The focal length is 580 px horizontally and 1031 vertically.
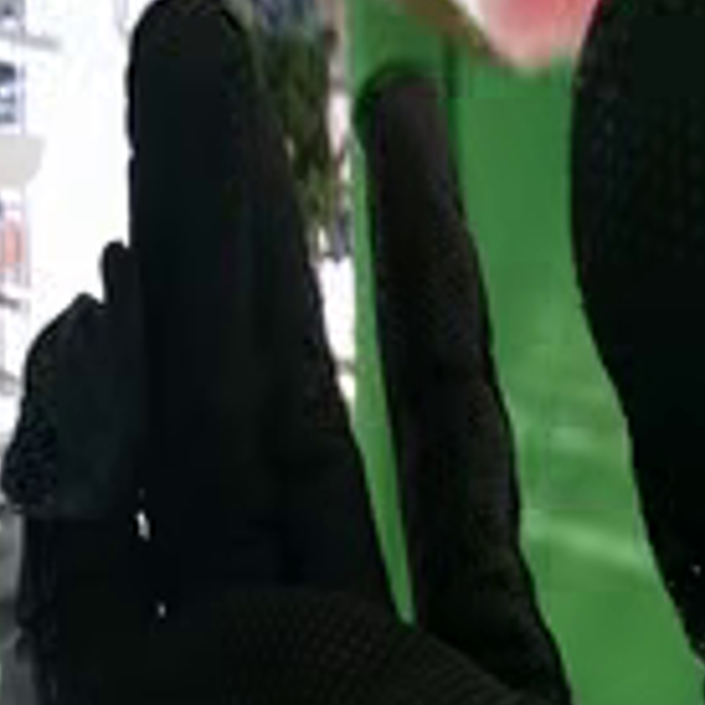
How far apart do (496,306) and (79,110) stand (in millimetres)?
2806

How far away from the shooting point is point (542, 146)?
121.5cm

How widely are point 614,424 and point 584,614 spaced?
0.758 feet

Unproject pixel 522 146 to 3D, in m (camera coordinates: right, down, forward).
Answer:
(0.350, -0.242, 1.234)

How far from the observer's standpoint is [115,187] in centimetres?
314.6

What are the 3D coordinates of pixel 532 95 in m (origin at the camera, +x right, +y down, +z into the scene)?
(0.367, -0.298, 1.219)

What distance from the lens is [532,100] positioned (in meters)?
1.220

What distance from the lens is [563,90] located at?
3.909 feet

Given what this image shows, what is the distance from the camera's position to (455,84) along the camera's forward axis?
1280 millimetres

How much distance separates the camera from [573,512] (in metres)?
1.224

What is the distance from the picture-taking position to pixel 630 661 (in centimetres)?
119.1

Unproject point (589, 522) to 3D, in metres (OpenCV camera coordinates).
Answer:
(0.474, 0.192, 1.211)

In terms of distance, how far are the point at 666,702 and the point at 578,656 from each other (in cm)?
15.8

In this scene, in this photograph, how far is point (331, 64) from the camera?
10.057 ft

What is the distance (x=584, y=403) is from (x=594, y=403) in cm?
1.9

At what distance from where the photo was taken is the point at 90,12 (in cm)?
318.7

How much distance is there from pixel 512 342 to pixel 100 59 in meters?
2.652
